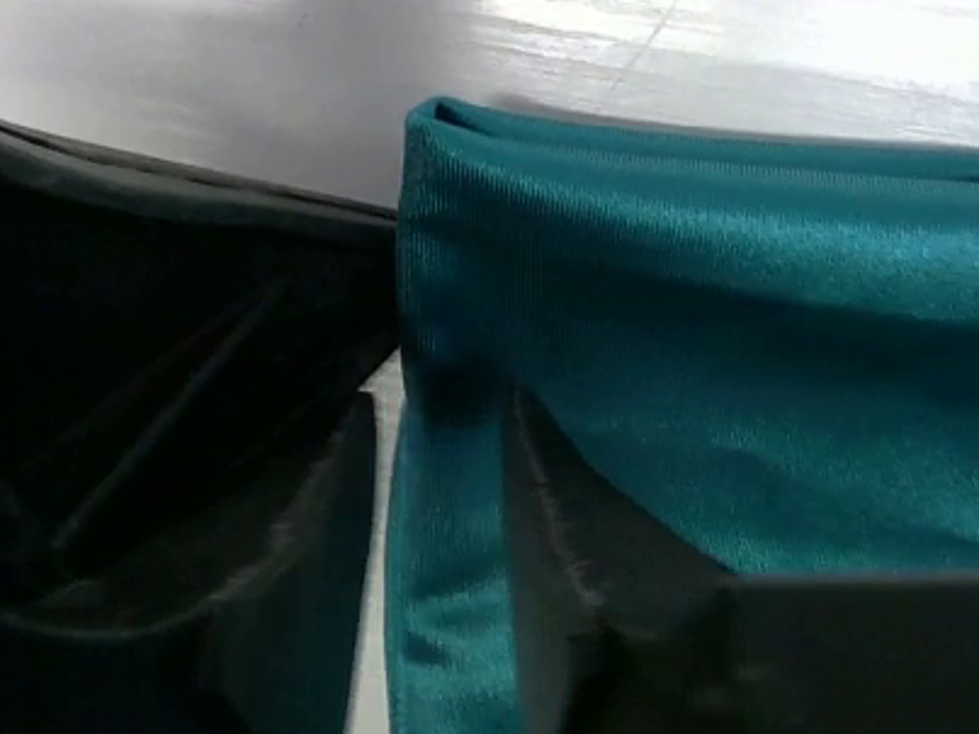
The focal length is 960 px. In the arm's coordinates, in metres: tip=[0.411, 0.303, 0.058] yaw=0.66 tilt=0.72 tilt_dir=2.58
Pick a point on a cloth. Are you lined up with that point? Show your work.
Cloth: at (841, 356)
Going straight down, the gripper lands at: (460, 390)
Offset right in the picture ~ 0.059 m
Offset up in the picture ~ 0.010 m
Picture right, in the arm's axes = (cos(yaw), sin(yaw)) = (cos(0.66), sin(0.66)) = (0.790, 0.613)
Picture up, in the arm's axes = (-sin(yaw), cos(yaw)) = (-0.613, 0.790)
Move = offset right * picture right + offset up * picture up = 0.059 * (0.790, 0.613) + 0.010 * (-0.613, 0.790) = (0.040, 0.044) m
New position = tip + move = (0.411, 0.303) + (0.040, 0.044) = (0.451, 0.347) m
Length of the move = sqrt(0.040**2 + 0.044**2) = 0.059 m
Lined up (within 0.02 m)? 0.059 >= 0.02, so no
